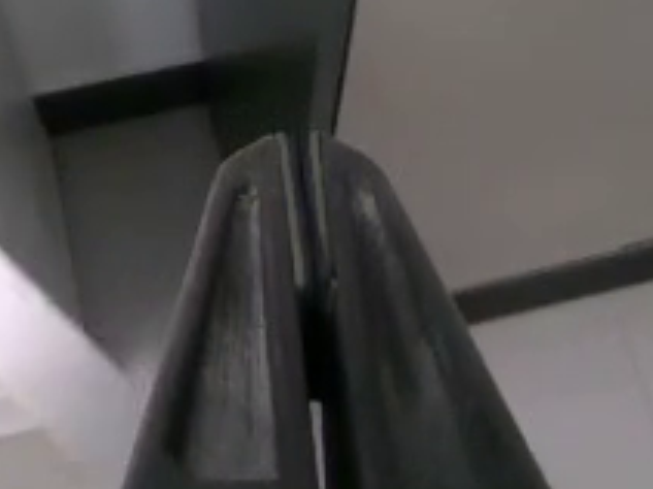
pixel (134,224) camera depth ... 103.4cm
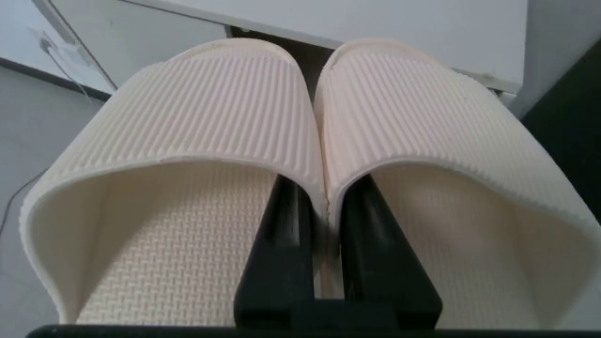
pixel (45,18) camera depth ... 105.0cm
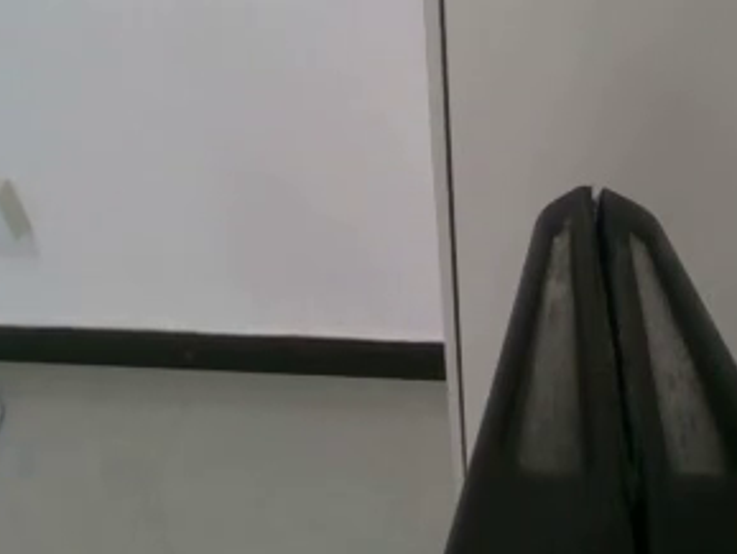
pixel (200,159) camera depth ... 108.5cm
